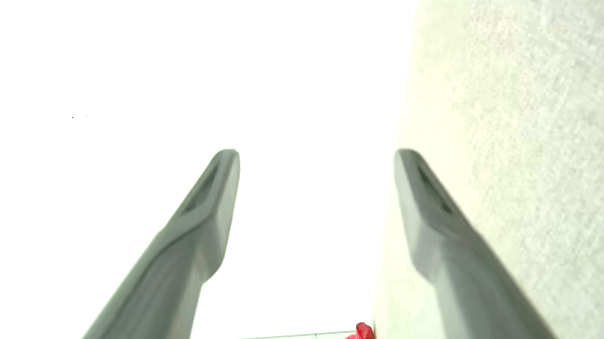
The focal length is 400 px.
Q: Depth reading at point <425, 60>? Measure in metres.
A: ~0.334 m
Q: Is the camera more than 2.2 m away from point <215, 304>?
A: No
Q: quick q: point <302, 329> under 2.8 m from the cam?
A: Yes
